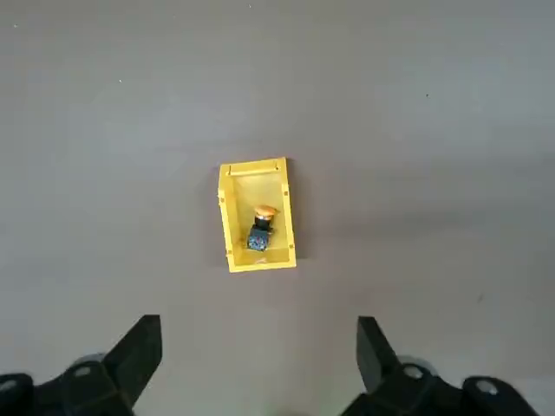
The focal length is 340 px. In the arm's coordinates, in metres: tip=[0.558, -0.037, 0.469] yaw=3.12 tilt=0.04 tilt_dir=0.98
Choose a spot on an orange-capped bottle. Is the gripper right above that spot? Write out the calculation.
Orange-capped bottle: at (259, 229)
Where the gripper would land: (282, 205)
Gap right in the image ~ -0.041 m
Gap up in the image ~ -0.047 m
Image right, in the arm's axes = (cos(yaw), sin(yaw)) = (cos(3.12), sin(3.12)) = (-1.000, 0.022)
Image up, in the arm's axes = (-sin(yaw), cos(yaw)) = (-0.022, -1.000)
Move = gap right * image right + gap up * image up = -0.041 * (-1.000, 0.022) + (-0.047) * (-0.022, -1.000) = (0.042, 0.046) m
Goal = tip + move = (0.558, -0.037) + (0.042, 0.046) = (0.600, 0.009) m
Length of the move = sqrt(0.042**2 + 0.046**2) = 0.062 m
Lined up (within 0.02 m)? 0.062 >= 0.02, so no
